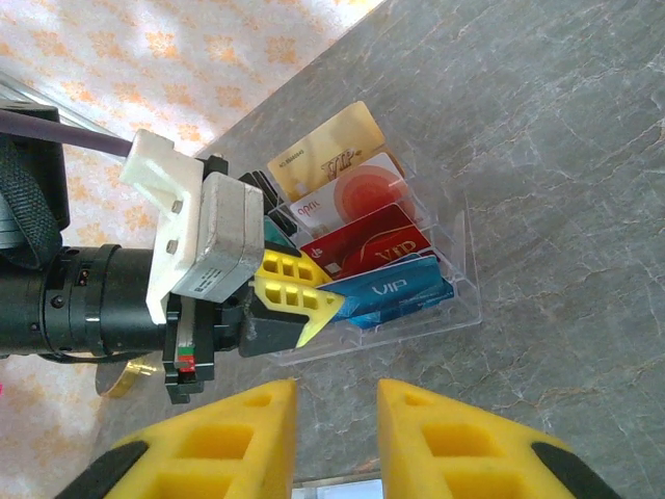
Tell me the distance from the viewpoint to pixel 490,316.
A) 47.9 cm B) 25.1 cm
B
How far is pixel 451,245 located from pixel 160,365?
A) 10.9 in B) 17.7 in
B
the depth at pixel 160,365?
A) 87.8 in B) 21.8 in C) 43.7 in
B
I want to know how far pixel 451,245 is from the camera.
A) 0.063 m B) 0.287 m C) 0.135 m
B
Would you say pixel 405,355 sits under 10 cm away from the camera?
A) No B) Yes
A
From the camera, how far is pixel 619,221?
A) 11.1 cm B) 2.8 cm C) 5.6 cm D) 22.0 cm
D
